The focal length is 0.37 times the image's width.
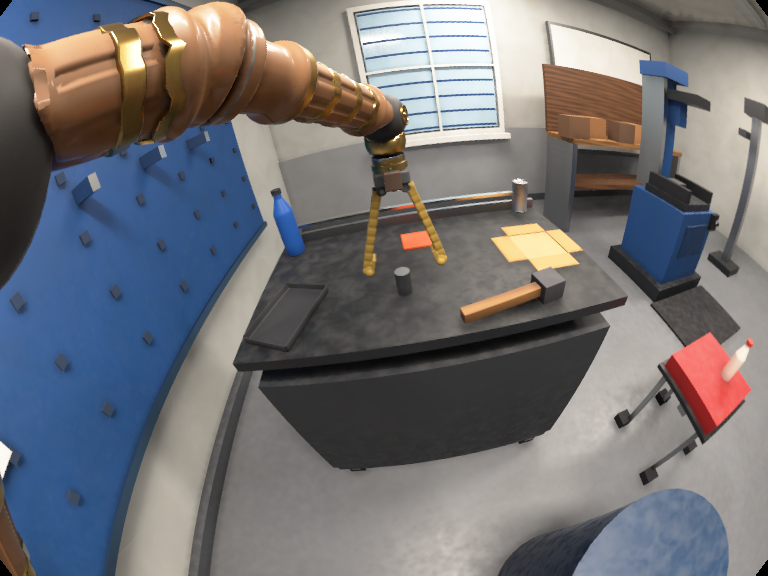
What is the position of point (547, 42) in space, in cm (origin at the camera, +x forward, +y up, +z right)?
(200.7, 285.1, 189.9)

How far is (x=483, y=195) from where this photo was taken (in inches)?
36.61

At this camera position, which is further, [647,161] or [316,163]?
[316,163]

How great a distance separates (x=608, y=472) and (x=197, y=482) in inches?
77.15

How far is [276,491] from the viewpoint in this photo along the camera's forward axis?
105.3cm

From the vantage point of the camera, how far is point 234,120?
73.33 inches

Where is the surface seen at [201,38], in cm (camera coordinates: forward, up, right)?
(8.8, 13.6, -10.0)

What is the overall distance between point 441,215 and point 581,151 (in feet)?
10.632

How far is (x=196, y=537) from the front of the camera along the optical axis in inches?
29.33

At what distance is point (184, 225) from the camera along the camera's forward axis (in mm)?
1199

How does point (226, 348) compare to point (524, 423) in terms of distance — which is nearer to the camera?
point (524, 423)

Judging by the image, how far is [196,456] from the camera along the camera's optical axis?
1025mm

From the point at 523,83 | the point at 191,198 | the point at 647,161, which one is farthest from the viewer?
the point at 523,83

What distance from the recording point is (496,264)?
71.3 cm

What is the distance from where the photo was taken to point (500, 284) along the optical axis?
2.119 feet

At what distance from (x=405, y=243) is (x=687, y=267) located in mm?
2496

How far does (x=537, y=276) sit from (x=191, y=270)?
1.499 m

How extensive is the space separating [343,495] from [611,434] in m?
1.321

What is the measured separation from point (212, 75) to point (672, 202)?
248.0 cm

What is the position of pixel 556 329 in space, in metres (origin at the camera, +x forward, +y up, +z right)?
(0.632, -0.107, 0.444)

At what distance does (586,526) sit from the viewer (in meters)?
0.381

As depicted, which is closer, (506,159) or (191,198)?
(191,198)

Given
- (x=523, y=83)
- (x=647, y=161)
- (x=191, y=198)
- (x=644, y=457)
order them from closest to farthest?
(x=644, y=457) < (x=191, y=198) < (x=647, y=161) < (x=523, y=83)
